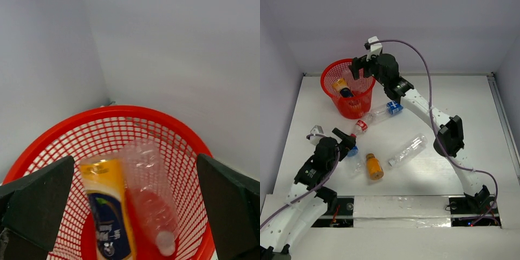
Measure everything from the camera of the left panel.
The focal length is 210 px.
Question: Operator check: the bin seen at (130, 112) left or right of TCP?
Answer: left

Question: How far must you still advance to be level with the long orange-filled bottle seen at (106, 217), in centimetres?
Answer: about 2.4 centimetres

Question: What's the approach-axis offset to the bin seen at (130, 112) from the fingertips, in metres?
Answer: about 0.149 metres

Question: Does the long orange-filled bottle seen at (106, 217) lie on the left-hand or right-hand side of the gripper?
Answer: left

